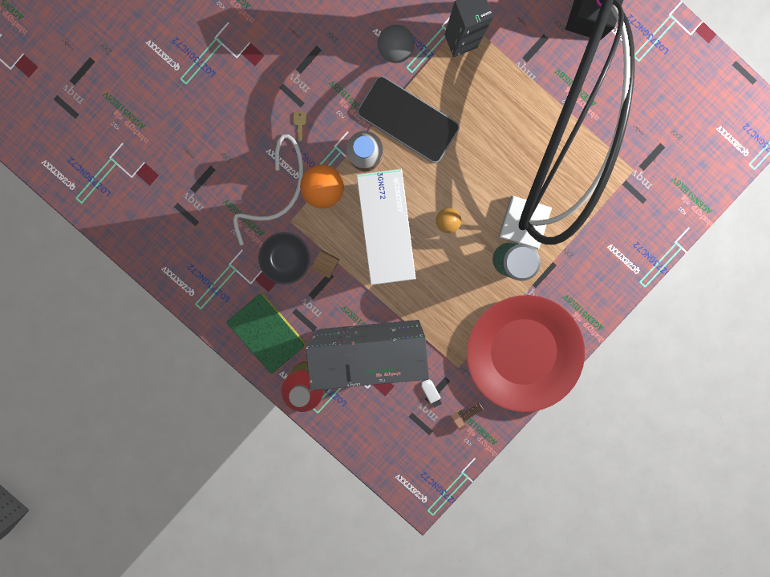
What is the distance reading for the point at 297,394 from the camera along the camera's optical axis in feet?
4.056

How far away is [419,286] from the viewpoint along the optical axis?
1.356m

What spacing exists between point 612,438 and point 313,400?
49.81 inches

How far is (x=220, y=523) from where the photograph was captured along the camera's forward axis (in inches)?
90.43

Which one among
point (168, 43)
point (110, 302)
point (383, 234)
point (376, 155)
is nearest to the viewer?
point (383, 234)

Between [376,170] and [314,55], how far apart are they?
0.203m

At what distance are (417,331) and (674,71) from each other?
58.4 cm

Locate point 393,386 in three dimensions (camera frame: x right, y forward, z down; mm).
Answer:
(14, 1370, 158)

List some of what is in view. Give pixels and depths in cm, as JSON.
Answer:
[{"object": "bolt", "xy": [466, 416], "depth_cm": 135.6}, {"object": "box", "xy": [468, 25], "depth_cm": 113.3}]

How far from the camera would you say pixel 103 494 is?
7.517ft

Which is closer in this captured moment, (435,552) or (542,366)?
(542,366)

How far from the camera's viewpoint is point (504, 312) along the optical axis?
134.6cm

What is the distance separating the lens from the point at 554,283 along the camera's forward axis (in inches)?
53.49

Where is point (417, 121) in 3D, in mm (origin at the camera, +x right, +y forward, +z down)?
(51, 1330, -260)

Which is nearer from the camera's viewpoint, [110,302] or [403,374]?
[403,374]

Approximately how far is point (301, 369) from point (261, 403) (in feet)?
3.366

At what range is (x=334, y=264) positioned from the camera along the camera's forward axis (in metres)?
1.322

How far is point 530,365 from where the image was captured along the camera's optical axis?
1.361 m
